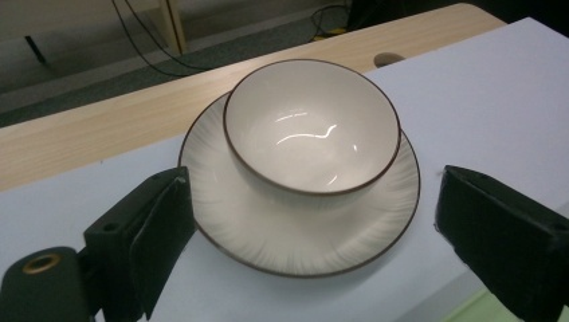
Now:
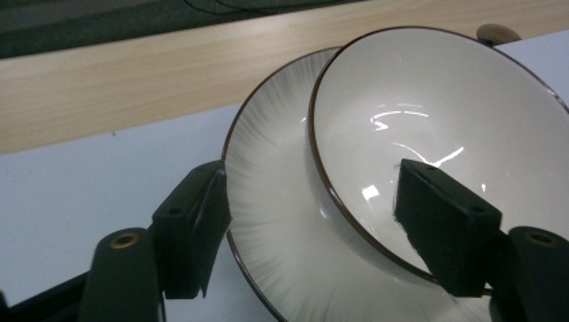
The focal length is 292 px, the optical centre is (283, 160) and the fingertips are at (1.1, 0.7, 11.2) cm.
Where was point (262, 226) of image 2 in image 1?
[215, 204]
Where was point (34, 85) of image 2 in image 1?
[35, 140]
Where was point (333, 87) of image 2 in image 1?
[239, 113]
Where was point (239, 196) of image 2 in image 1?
[198, 186]
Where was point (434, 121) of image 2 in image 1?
[313, 116]
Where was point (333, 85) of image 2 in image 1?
[238, 111]
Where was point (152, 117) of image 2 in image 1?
[130, 150]
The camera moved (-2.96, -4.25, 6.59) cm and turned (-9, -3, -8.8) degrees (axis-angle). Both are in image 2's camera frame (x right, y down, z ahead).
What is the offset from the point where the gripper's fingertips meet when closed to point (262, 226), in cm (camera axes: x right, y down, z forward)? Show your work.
In image 1: (215, 204)
Lens distortion: small
Without the rotation = (215, 204) rotated by (9, 3, 8.8) degrees = (229, 148)
Disparity in y = 148 - 226 = -78 px
Pixels from centre = 148 - 160 = -12 px
Depth = (focal length * move down - pixels from centre * move ahead) / disparity = (292 * (-4.25) - (-12) * 6.59) / (-78) = (-1241 - (-79.08)) / (-78) = -1161.92 / (-78) = 14.9 cm
Right of the camera = (x - centre x) * depth / focal length = (262 - 283) * 14.9 / 292 = -1.1 cm
Down from the camera = (y - centre y) * depth / focal length = (226 - 160) * 14.9 / 292 = 3.4 cm
Offset = (right, down, depth) - fingertips = (-1.1, 3.4, 14.9) - (1.1, 0.7, 11.2) = (-2.2, 2.7, 3.7) cm
Between the fingers? no
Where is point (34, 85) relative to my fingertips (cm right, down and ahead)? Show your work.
In image 1: (35, 140)
Lens distortion: small
Without the rotation = (35, 140) rotated by (9, 3, 8.8) degrees = (62, 58)
Disparity in x = 62 - 34 = 28 px
Pixels from centre = 62 - 283 = -221 px
Depth = (focal length * move right - pixels from centre * move ahead) / disparity = (292 * (-2.96) - (-221) * 6.59) / 28 = (-864.32 - (-1456.39)) / 28 = 592.07 / 28 = 21.1 cm
Right of the camera ≈ -18.2 cm
Down from the camera ≈ -5.5 cm
Offset = (right, down, depth) - fingertips = (-18.2, -5.5, 21.1) - (1.1, 0.7, 11.2) = (-19.3, -6.2, 9.9) cm
Between the fingers? no
